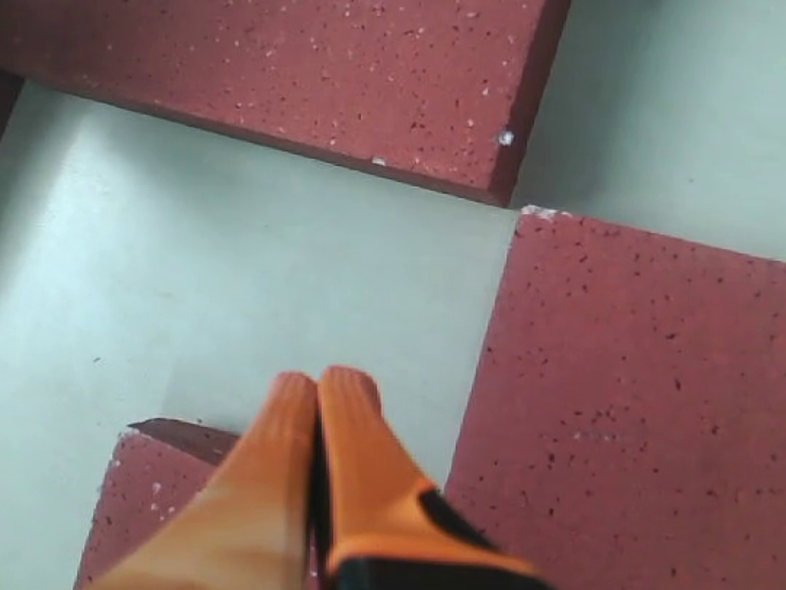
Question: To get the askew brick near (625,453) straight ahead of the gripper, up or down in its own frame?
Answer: Down.

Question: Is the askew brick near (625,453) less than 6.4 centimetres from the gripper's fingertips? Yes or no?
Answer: No.

